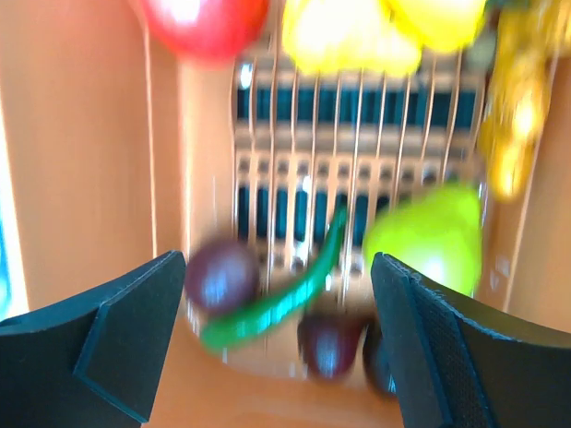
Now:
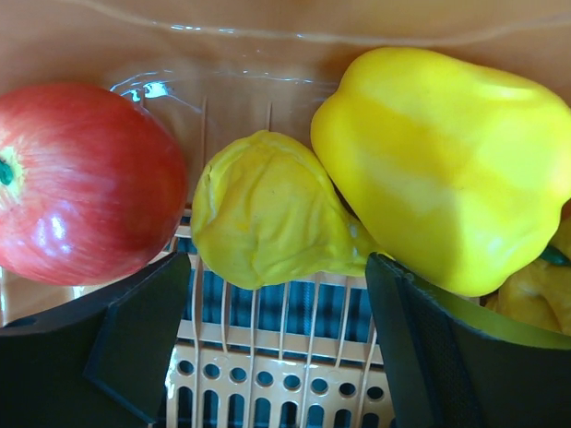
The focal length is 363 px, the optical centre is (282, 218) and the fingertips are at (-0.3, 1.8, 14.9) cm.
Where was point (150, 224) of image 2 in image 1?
[258, 11]
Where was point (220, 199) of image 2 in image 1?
out of view
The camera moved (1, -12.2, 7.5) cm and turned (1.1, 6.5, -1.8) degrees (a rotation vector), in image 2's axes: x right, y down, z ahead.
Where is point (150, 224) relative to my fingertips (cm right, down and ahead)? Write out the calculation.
Same point in image 1: (258, 11)
Lens distortion: small
Without the rotation = (258, 11) rotated by (-1.1, -6.5, 1.8) degrees = (223, 16)
Disparity in y = 16 - 224 = -208 px
Pixels from centre = 16 - 218 = -202 px
Depth = (focal length * move down - pixels from centre * move ahead) / disparity = (363 * (-12.2) - (-202) * 7.5) / (-208) = (-4428.6 - (-1515)) / (-208) = -2913.6 / (-208) = 14.0 cm
Right of the camera = (x - centre x) * depth / focal length = (150 - 282) * 14.0 / 363 = -5.1 cm
Down from the camera = (y - centre y) * depth / focal length = (224 - 218) * 14.0 / 363 = 0.2 cm
From the fingertips = (right, down, depth) - fingertips = (-5.1, 0.2, 14.0) - (-0.3, 1.8, 14.9) = (-4.8, -1.6, -0.9) cm
Would the fingertips close on that exact spot? maybe
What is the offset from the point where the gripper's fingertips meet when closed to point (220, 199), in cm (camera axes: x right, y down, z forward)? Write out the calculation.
Same point in image 1: out of view, so can't triangulate
Depth ~ 13.8 cm
Right of the camera = (x - centre x) * depth / focal length = (220 - 282) * 13.8 / 363 = -2.4 cm
Down from the camera = (y - centre y) * depth / focal length = (199 - 218) * 13.8 / 363 = -0.7 cm
From the fingertips = (right, down, depth) - fingertips = (-2.4, -0.7, 13.8) - (-0.3, 1.8, 14.9) = (-2.1, -2.5, -1.1) cm
Would the fingertips close on that exact spot? no
